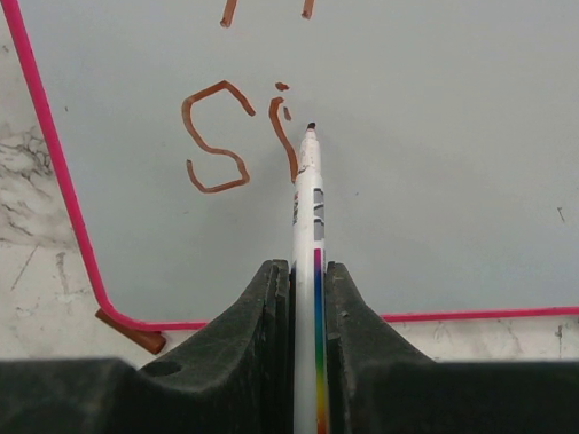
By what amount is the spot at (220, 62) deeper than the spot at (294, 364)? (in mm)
about 83 millimetres
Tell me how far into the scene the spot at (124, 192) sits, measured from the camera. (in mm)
about 233 millimetres
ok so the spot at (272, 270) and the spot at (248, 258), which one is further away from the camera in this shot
the spot at (248, 258)
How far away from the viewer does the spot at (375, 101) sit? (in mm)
about 207 millimetres
